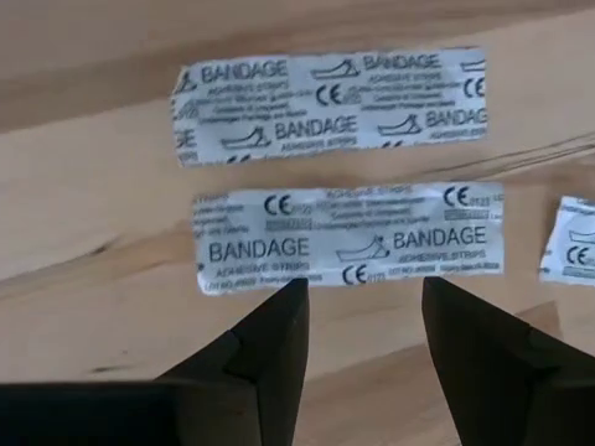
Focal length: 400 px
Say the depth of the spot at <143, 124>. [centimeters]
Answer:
I'd estimate 10.5 centimeters.
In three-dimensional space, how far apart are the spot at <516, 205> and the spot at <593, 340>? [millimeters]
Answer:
Around 54 millimeters.
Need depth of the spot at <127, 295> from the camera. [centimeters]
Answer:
Looks like 10.8 centimeters.
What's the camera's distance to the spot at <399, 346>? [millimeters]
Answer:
Maybe 116 millimeters.
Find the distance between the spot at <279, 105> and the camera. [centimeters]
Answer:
10.7 centimeters or so.
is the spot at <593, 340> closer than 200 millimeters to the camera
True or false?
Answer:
True.
